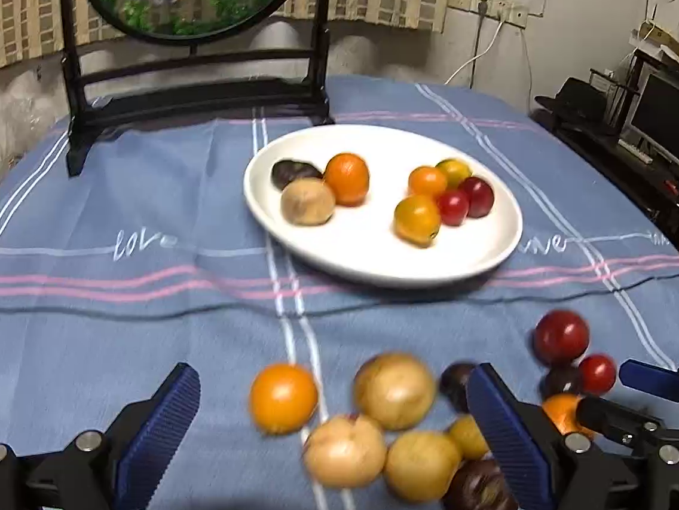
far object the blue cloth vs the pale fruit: The blue cloth.
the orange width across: 1.4 inches.
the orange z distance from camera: 6.8 inches.
